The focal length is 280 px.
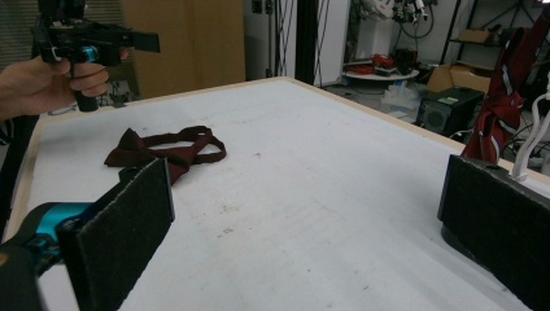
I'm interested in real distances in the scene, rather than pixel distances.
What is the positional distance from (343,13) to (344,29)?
0.123 metres

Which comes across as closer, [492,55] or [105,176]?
[105,176]

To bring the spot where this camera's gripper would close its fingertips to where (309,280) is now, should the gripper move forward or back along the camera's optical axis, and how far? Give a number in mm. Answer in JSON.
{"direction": "forward", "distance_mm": 106}

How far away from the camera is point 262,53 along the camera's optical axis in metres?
2.262

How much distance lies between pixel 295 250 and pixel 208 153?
0.665 ft

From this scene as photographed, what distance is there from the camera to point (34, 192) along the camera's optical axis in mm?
316

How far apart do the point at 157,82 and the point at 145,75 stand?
0.253ft

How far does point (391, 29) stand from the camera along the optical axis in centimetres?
280.2

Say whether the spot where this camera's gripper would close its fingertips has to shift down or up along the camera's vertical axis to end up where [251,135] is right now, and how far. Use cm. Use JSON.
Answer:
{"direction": "up", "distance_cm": 3.7}

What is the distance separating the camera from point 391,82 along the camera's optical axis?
2765 millimetres

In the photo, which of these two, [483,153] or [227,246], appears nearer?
[483,153]

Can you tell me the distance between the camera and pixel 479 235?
0.070m

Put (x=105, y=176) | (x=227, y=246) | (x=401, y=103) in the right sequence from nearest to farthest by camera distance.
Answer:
(x=227, y=246) → (x=105, y=176) → (x=401, y=103)

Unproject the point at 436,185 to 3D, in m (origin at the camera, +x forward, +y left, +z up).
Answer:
(0.327, -0.187, -0.037)

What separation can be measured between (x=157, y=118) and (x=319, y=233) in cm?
37.1

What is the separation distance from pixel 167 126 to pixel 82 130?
137 millimetres

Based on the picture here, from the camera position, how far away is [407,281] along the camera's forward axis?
21.7 cm

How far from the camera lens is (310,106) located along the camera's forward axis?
551 mm

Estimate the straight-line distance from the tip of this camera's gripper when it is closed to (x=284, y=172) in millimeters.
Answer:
238

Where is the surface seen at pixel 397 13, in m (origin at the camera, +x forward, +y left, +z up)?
(2.579, -1.123, 1.301)

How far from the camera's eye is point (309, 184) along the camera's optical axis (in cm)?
32.8

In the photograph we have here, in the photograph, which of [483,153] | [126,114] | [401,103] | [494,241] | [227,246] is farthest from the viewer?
[401,103]

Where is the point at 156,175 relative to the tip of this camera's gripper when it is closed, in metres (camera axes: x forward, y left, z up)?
(-0.030, 0.044, 0.000)

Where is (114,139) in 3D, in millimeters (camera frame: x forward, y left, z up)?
(429, 246, 23)

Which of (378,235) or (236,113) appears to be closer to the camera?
(378,235)

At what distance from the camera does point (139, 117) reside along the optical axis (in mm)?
506

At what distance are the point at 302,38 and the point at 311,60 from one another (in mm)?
116
